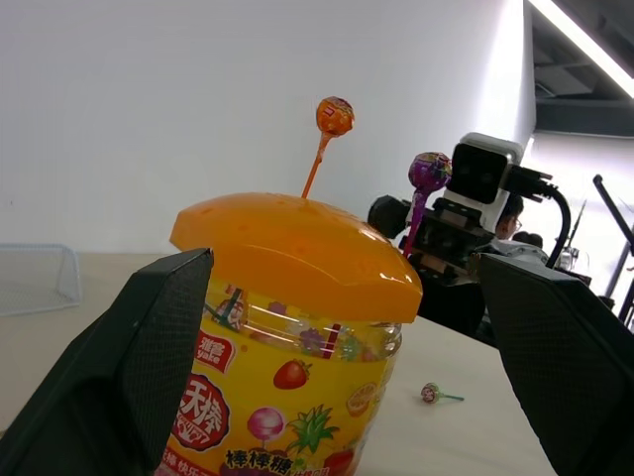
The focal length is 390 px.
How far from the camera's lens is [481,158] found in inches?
10.70

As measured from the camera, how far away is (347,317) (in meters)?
0.166

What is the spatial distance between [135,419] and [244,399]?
4.29 inches

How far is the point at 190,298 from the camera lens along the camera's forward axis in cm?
8.6

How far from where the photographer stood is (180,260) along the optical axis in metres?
0.087

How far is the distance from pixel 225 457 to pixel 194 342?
105mm

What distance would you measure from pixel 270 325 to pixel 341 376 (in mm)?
39

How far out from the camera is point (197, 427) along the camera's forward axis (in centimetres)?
16.9

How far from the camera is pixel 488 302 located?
97 millimetres

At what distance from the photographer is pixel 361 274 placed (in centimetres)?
16.9

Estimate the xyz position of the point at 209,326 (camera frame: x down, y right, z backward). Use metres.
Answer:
(0.035, -0.044, -0.163)

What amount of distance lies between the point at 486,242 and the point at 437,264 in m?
0.039

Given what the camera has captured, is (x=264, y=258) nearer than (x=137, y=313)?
No

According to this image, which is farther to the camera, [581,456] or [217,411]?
[217,411]

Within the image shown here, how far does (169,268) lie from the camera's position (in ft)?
0.255

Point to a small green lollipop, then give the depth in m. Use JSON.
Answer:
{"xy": [431, 393], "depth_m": 0.507}

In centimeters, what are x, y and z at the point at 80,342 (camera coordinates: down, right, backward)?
(1.6, -3.7, -6.1)
